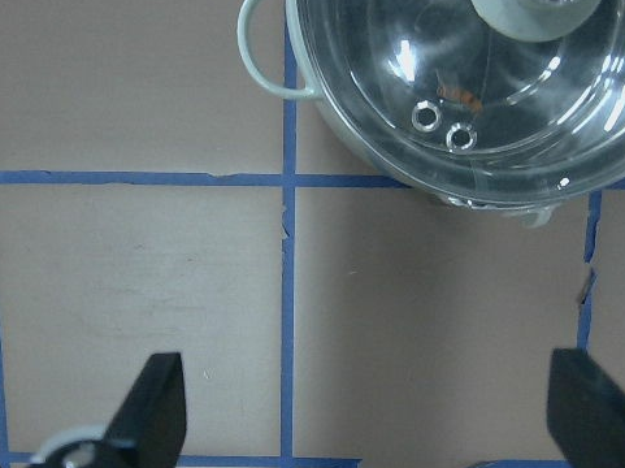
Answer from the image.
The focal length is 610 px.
[request] What's the left-right and up-down distance between where the gripper is pointing and the lid located at [513, 56]?
A) right by 11.3 centimeters and up by 9.5 centimeters B) left by 11.3 centimeters and down by 9.5 centimeters C) left by 11.3 centimeters and up by 9.5 centimeters D) right by 11.3 centimeters and down by 9.5 centimeters
[reply] A
[request] Approach-axis distance from fingertips to the lid located at [513, 56], please.
A) 60.7 centimeters B) 28.3 centimeters C) 130.5 centimeters
[reply] B
